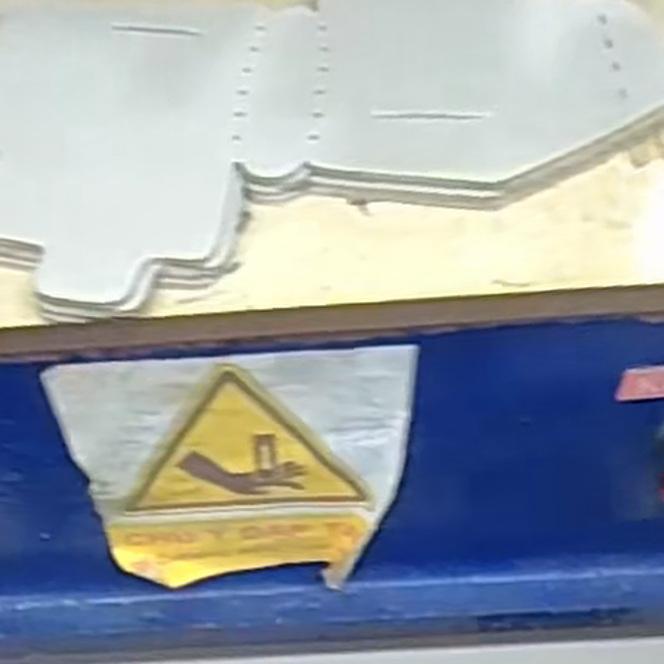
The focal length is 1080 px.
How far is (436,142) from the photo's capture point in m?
0.408

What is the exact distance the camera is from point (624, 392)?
395 millimetres

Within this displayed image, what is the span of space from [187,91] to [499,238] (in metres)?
0.135

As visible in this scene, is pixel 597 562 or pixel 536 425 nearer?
pixel 536 425

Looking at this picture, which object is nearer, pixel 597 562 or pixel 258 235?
pixel 258 235

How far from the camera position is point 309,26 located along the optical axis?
0.446 metres

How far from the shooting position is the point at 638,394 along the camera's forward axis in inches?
15.52

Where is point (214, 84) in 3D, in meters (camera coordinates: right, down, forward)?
(-0.046, -0.096, 0.428)

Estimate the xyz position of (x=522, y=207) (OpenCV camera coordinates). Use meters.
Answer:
(0.069, -0.045, 0.403)

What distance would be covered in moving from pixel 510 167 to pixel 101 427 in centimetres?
17.7

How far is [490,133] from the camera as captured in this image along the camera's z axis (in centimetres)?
41.0

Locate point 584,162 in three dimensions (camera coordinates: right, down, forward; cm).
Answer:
(9.2, -6.2, 40.7)

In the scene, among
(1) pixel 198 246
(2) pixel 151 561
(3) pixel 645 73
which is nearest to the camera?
(1) pixel 198 246

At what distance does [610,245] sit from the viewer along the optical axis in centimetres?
38.7

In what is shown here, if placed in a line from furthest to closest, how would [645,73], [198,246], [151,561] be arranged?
[151,561] → [645,73] → [198,246]

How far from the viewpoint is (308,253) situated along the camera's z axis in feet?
1.281

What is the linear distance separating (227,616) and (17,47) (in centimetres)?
26.8

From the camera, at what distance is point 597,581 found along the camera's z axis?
0.508 metres

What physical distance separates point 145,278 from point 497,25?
0.593ft

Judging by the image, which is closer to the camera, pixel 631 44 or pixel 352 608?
pixel 631 44

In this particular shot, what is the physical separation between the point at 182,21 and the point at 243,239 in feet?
0.384

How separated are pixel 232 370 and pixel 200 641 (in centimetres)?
18.7

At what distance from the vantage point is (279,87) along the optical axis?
0.427 metres
